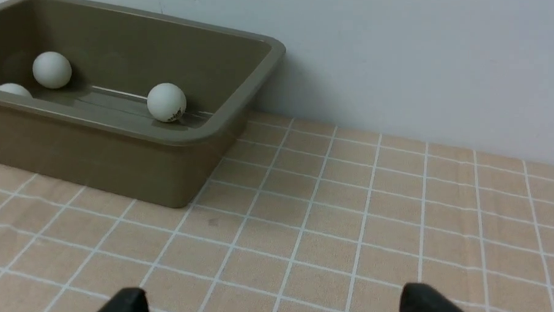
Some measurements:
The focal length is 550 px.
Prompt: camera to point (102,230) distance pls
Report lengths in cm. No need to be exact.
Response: About 43 cm.

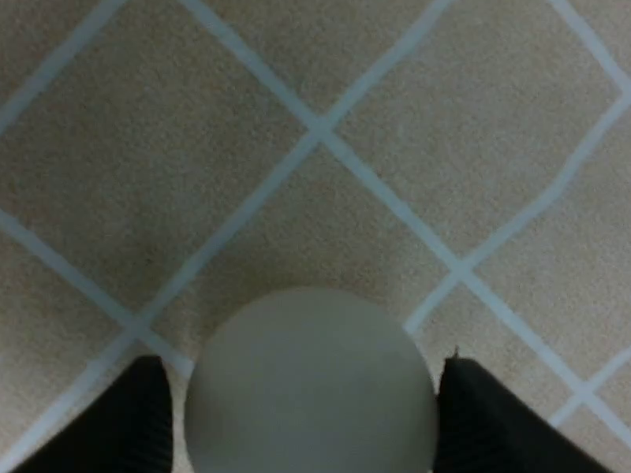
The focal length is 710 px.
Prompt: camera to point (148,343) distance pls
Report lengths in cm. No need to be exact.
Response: About 12 cm.

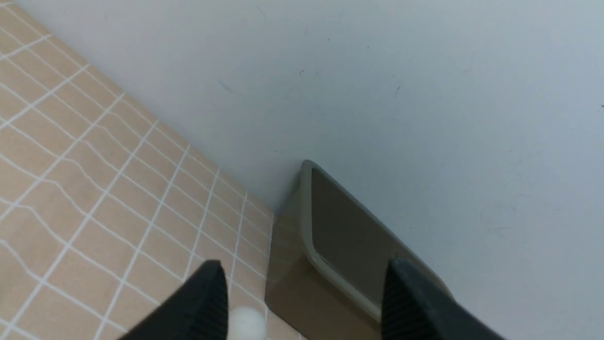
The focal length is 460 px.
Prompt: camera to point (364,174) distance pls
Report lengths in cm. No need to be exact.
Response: About 63 cm.

